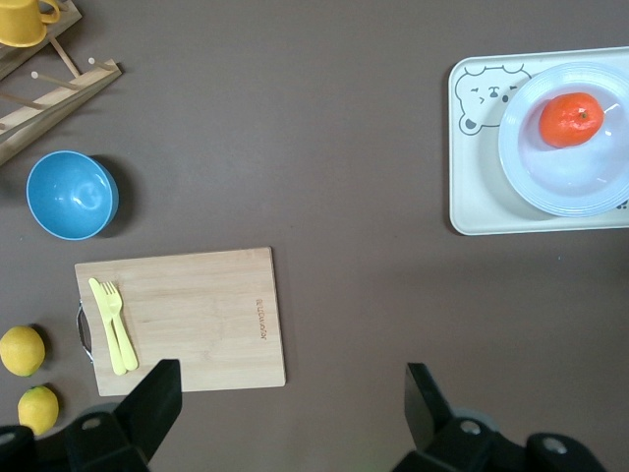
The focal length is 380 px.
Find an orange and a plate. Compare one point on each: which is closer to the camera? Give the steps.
Orange: pixel (572, 119), depth ≈ 51.8 cm
Plate: pixel (570, 183), depth ≈ 58.7 cm
Depths: 51.8 < 58.7
Closer to the camera: orange
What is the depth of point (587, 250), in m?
0.602
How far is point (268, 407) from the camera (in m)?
0.664
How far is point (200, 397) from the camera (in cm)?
66.6
